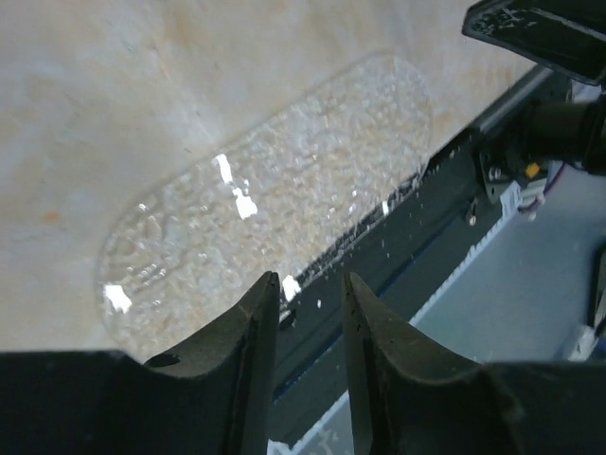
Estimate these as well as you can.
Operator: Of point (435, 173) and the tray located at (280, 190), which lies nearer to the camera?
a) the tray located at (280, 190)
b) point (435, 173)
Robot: a) the tray located at (280, 190)
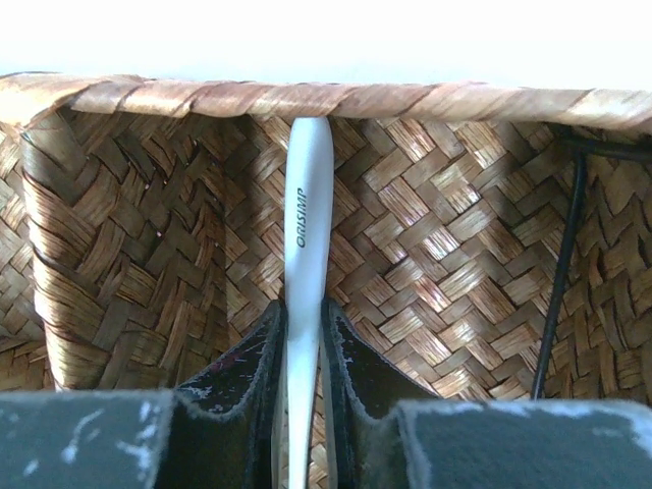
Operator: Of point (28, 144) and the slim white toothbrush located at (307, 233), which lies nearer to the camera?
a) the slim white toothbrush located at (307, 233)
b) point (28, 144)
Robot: b) point (28, 144)
